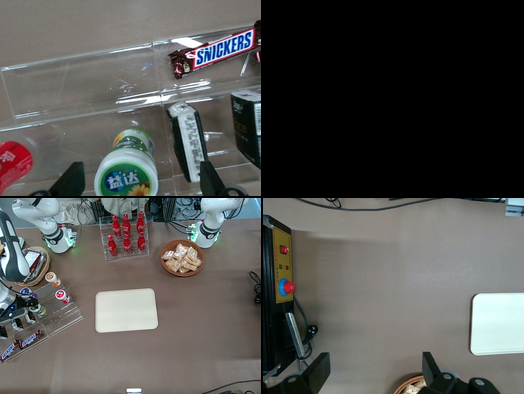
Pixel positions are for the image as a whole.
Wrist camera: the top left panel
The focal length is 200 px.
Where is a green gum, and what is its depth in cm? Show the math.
Location: (126, 183)
Opposite edges: (95, 175), (155, 168)
Apparent span = √((155 − 95)² + (175 − 168)²) = 60 px
True span ≈ 5.2 cm
Depth = focal length × true span ÷ apparent span = 200 × 5.2 ÷ 60 = 17.3 cm
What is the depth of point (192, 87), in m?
0.32
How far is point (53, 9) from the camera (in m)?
0.31
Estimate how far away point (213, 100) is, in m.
0.33
